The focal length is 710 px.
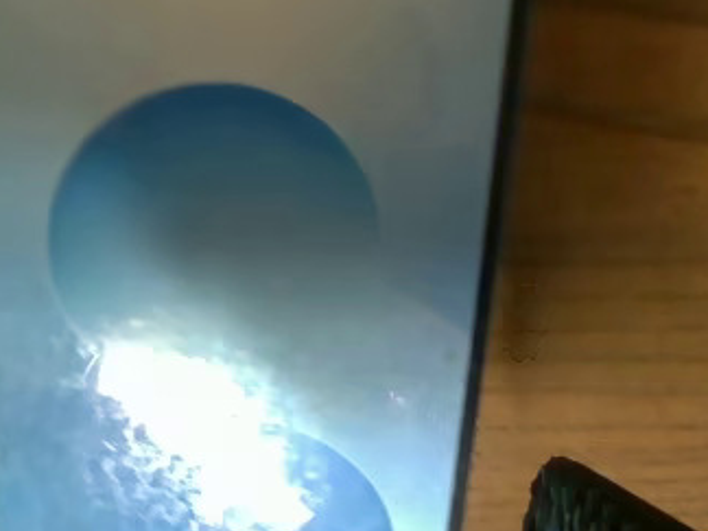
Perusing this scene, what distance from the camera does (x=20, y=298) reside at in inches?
3.54

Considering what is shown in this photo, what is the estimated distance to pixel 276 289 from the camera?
0.317 ft

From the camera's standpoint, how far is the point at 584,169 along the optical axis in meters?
0.105

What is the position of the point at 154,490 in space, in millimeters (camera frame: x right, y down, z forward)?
(-30, 34, 105)

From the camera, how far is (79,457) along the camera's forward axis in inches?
3.94

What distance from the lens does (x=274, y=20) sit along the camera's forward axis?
0.084 m

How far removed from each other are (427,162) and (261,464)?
50mm

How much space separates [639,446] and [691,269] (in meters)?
0.031

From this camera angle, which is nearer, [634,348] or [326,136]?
[326,136]

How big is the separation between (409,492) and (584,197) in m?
0.051

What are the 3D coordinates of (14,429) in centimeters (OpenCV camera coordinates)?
(-4.9, 2.4, 9.7)

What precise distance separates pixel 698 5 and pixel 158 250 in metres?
0.077

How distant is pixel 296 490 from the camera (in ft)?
0.359

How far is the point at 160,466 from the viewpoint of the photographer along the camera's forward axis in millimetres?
103

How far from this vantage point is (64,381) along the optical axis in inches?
3.75

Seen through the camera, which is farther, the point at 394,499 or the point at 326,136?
the point at 394,499

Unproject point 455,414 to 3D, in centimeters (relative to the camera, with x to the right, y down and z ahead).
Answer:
(1.5, 2.2, 11.2)

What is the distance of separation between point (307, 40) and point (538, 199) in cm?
4.1

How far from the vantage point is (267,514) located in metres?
0.110

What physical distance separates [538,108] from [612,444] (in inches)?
2.28
